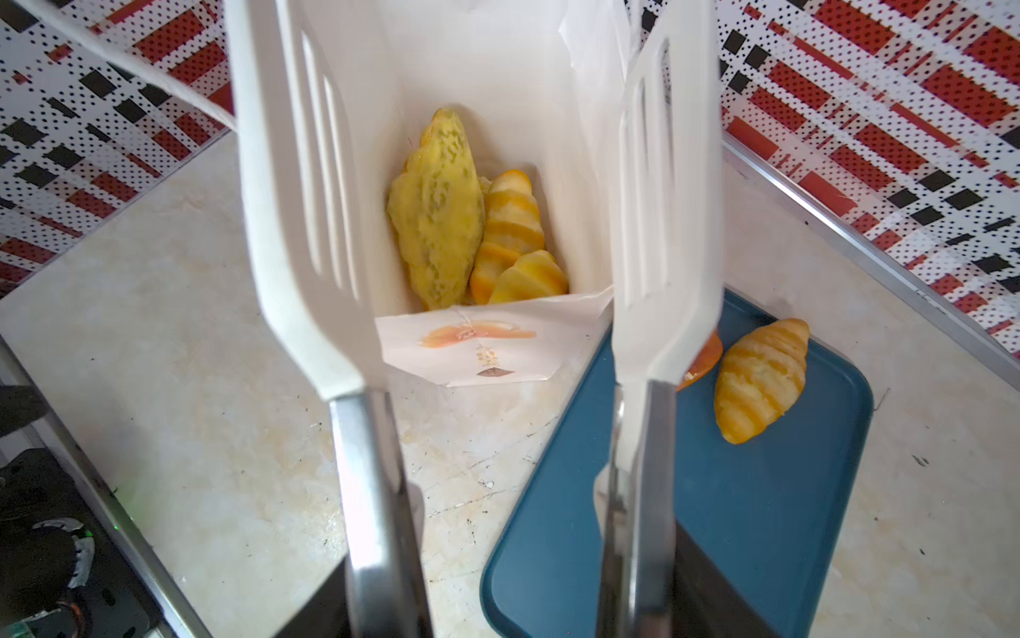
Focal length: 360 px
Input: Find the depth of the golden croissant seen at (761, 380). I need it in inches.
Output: 13.0 in
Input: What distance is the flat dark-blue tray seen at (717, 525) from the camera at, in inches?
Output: 13.3 in
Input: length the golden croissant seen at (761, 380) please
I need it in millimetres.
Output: 104 mm
